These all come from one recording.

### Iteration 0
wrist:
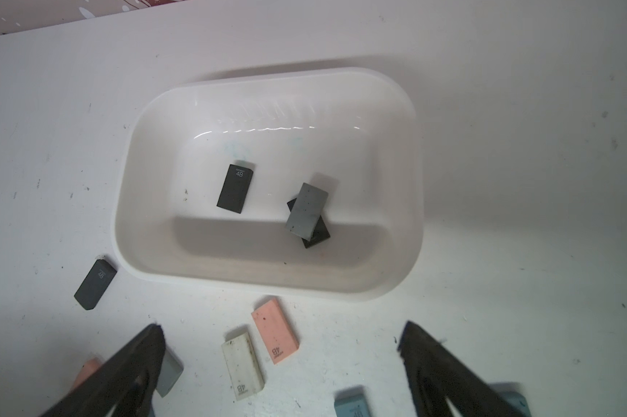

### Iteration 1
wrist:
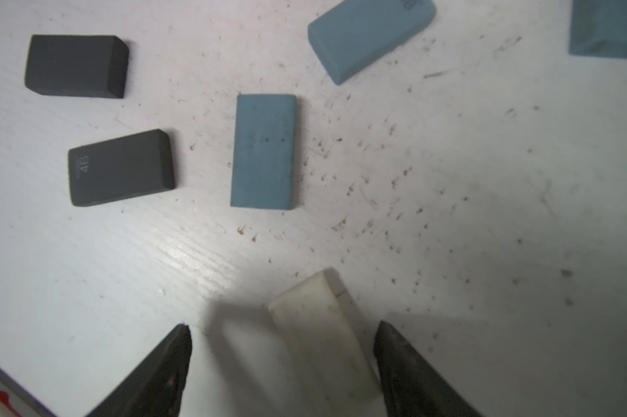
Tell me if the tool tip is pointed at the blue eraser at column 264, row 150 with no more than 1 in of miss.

no

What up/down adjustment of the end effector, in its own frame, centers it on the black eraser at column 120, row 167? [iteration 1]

Looks like 2.0 in up.

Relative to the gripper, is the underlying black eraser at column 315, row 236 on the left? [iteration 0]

no

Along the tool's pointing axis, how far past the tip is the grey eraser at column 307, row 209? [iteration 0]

Roughly 5.1 in.

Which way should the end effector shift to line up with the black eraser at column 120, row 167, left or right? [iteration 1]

That's left.

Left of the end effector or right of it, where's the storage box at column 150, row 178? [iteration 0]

Looks like left.

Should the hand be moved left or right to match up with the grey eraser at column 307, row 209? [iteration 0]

Right, judging by the image.

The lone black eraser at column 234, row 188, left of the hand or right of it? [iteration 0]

Hmm, left.

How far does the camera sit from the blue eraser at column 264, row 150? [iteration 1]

Maybe 3.9 in.

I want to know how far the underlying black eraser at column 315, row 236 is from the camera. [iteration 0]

Depth: 8.8 in.

